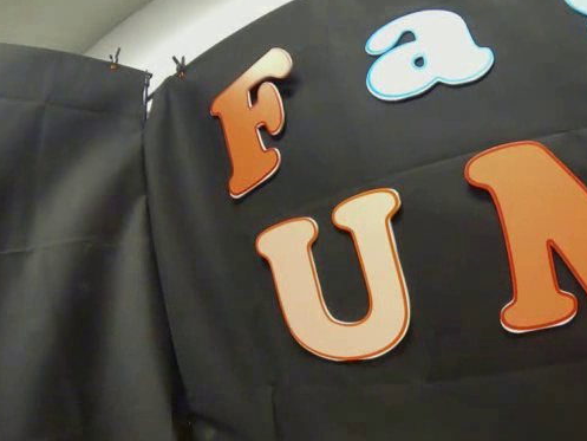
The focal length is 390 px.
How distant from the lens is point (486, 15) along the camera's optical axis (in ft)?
1.902

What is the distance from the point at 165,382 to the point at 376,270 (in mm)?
668

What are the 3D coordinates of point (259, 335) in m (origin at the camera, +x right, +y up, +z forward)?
(-0.080, -0.269, 0.766)

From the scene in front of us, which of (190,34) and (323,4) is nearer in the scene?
(323,4)

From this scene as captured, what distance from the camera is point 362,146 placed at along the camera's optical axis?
2.199ft

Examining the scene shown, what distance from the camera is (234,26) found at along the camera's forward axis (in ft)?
3.644

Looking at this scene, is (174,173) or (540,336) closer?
(540,336)

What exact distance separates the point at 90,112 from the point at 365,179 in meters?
0.966

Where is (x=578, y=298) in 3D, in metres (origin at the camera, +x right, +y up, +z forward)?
(0.400, -0.112, 0.414)

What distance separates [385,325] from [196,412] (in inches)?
24.06

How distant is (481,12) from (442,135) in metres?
0.346

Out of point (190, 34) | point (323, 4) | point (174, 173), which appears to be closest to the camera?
point (323, 4)

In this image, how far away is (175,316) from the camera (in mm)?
924

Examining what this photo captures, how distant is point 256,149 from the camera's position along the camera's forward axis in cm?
85.1

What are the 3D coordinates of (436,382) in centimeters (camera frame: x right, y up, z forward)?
(22.4, -29.4, 52.3)

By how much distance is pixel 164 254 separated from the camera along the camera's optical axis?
96.9 centimetres

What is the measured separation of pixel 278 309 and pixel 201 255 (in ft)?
0.932

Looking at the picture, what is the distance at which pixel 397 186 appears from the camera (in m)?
0.600

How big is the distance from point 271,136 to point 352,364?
1.870ft

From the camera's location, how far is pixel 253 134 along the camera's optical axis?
870 millimetres

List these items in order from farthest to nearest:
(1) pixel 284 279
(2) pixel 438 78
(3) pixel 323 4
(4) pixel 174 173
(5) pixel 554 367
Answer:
(4) pixel 174 173, (3) pixel 323 4, (1) pixel 284 279, (2) pixel 438 78, (5) pixel 554 367

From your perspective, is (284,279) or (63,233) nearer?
(284,279)

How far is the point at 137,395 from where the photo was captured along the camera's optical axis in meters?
0.819
